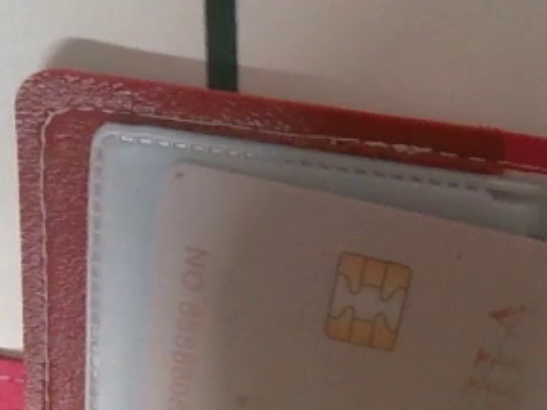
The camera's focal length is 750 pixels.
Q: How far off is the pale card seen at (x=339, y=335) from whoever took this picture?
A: About 0.090 m from the camera.
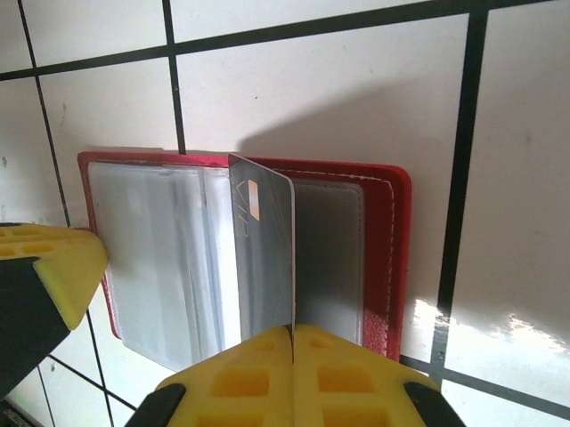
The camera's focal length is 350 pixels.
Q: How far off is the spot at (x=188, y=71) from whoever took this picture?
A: About 0.126 m from the camera.
